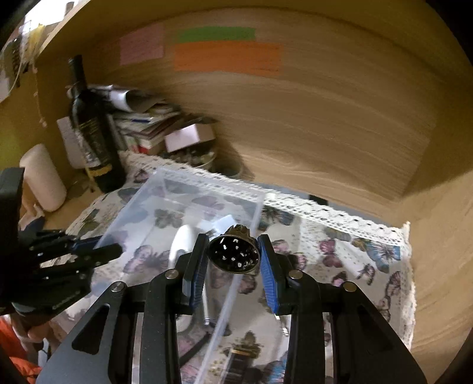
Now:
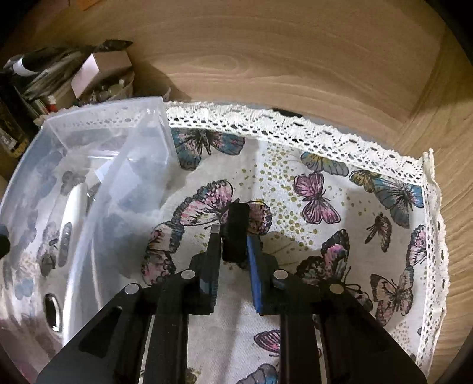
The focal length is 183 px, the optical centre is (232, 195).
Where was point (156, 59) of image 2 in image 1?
[234, 141]
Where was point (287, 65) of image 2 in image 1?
[323, 166]
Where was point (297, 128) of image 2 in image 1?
[324, 212]
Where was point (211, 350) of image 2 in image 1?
[272, 330]
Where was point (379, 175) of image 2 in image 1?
[370, 240]
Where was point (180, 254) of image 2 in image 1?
[259, 277]
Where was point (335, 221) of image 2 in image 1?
[340, 266]
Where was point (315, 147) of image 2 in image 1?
[333, 223]
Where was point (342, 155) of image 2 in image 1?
[348, 229]
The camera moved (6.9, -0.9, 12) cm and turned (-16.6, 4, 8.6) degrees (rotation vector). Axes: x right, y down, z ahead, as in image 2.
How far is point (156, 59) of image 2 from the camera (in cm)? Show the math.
In image 1: (234, 141)
Lens distortion: too large to triangulate
Estimated depth ≈ 19.3 cm
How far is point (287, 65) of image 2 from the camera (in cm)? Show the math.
In image 1: (323, 166)
Lens distortion: too large to triangulate
Estimated depth ≈ 17.6 cm
